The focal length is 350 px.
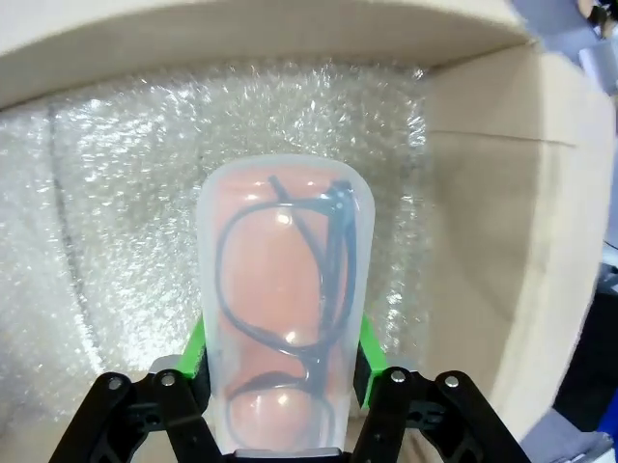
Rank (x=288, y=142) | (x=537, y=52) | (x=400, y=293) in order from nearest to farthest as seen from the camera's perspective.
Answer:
(x=537, y=52), (x=288, y=142), (x=400, y=293)

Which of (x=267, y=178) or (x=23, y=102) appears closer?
(x=267, y=178)

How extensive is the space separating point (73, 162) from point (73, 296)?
8.7cm

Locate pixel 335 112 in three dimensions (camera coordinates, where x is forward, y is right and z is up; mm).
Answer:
(175, 14, 66)

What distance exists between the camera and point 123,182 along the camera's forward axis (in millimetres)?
173

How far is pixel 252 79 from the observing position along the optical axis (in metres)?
0.16

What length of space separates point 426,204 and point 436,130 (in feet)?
0.13

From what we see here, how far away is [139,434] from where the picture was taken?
0.285ft

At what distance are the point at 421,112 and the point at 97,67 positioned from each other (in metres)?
0.17

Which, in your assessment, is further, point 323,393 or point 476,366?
point 476,366

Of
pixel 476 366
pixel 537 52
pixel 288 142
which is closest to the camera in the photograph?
pixel 537 52

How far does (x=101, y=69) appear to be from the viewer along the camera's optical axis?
0.13 metres

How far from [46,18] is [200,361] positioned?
12.5cm

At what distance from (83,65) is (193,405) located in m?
0.14

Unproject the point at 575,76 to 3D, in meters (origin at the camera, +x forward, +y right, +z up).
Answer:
(0.100, 0.106, 0.065)

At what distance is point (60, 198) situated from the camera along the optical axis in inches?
6.69

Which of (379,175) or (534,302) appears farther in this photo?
(379,175)

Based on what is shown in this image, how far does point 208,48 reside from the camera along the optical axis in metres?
0.13

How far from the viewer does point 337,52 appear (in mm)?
151

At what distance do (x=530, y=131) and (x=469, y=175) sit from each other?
4.3 cm

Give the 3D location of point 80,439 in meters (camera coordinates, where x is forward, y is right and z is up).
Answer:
(0.063, -0.057, -0.050)

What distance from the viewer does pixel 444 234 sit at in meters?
0.17

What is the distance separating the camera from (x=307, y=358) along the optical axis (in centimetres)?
11.9
